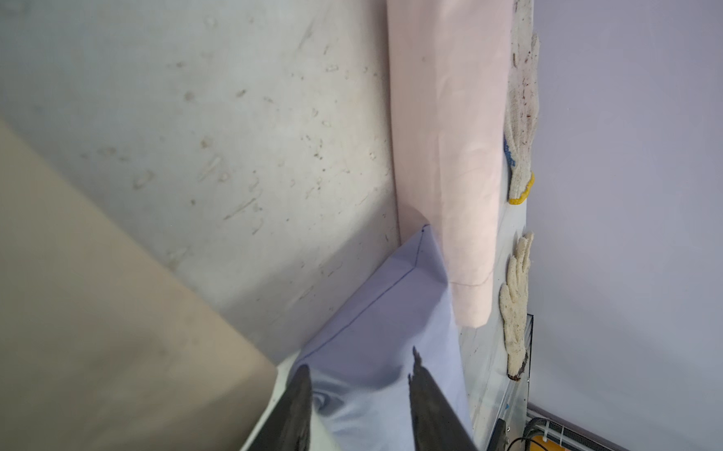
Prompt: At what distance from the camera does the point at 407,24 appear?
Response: It's roughly 9.9 cm from the lens.

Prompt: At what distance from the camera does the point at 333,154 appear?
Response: It's roughly 10.8 cm from the lens.

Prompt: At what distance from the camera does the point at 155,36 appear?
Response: It's roughly 6.4 cm from the lens.

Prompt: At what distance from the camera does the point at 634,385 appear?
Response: It's roughly 49.2 cm from the lens.

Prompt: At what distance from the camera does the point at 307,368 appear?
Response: It's roughly 9.1 cm from the lens.

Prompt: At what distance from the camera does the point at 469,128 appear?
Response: It's roughly 10.5 cm from the lens.

